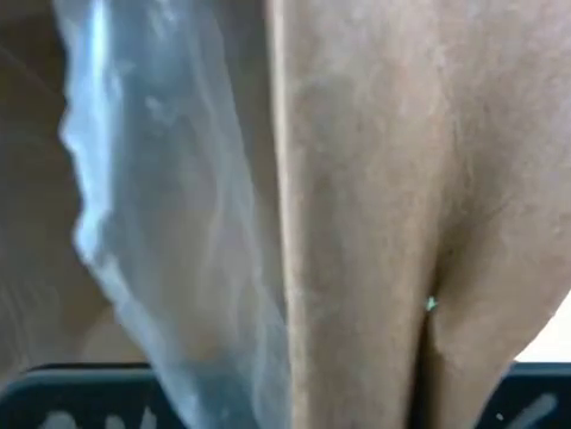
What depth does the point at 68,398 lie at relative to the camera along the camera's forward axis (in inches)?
1.38

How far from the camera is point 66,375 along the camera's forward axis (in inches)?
1.36

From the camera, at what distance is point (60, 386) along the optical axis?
35 mm

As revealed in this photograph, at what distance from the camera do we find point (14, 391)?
1.35 inches
